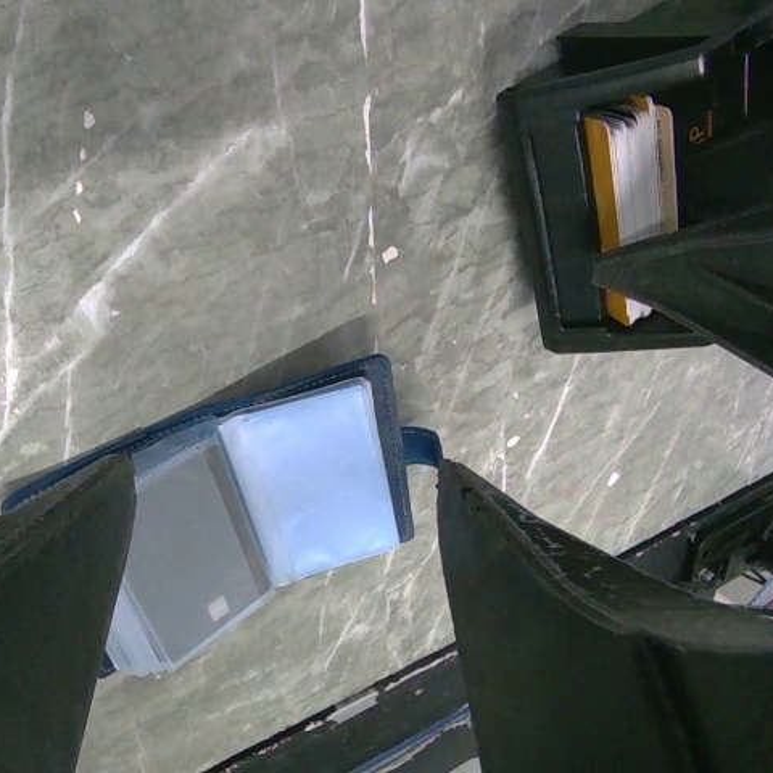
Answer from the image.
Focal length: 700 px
Along where the gripper points, the separation between its tips and the card holder at x=269, y=471 is 7.3 centimetres.
The lateral shift required before the jaws line up with the card holder at x=269, y=471 is 1.2 centimetres to the left.
